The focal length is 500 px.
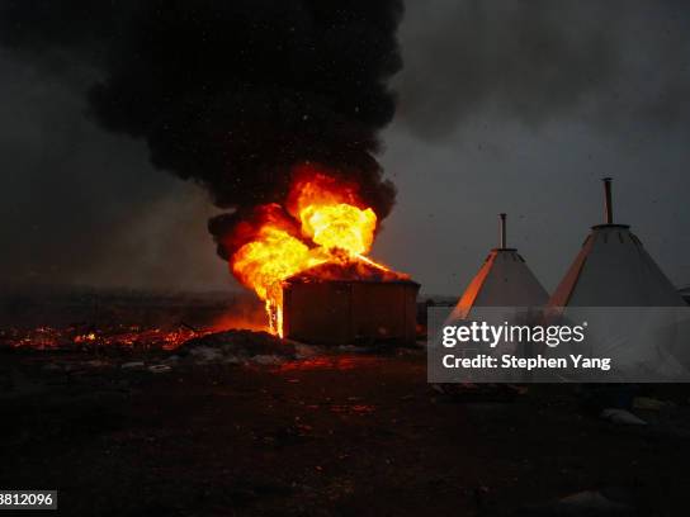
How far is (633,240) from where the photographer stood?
45.6 ft

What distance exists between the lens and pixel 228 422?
31.2 ft

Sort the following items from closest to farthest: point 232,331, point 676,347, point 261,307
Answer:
1. point 676,347
2. point 232,331
3. point 261,307

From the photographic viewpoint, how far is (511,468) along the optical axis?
276 inches

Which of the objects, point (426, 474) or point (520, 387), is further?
point (520, 387)

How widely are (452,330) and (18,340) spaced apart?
21.1 m

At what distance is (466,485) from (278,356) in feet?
43.6

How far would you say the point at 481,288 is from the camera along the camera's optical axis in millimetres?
18425

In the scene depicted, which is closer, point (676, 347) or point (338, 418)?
point (338, 418)

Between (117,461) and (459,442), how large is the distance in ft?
17.2

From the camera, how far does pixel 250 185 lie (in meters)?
30.7

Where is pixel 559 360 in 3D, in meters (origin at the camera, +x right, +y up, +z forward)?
(5.83, -2.77, 13.48)

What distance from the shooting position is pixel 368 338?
80.3 ft

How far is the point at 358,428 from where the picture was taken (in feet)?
30.0

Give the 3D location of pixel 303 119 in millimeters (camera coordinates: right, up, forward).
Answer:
(-2348, 7928, 28740)

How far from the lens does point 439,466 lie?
281 inches

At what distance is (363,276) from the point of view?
2525cm

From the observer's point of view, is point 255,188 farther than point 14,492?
Yes

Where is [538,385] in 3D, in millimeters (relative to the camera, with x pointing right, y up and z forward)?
(5031, -3314, 12947)

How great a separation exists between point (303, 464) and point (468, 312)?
40.1 ft

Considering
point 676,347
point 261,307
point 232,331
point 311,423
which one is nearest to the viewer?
point 311,423

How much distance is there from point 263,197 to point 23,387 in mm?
19286

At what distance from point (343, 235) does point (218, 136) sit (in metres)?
9.26
